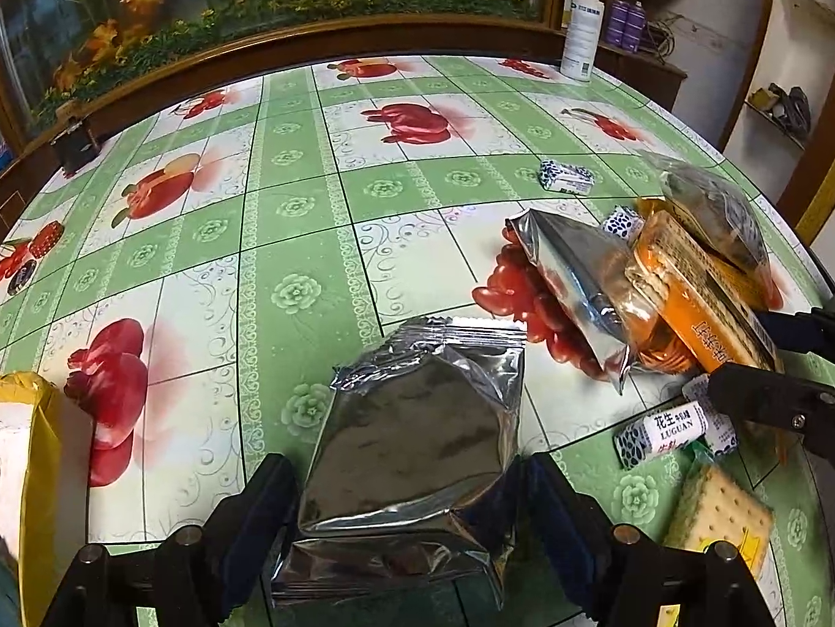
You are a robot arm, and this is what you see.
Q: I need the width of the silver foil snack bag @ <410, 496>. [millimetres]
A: 57 millimeters
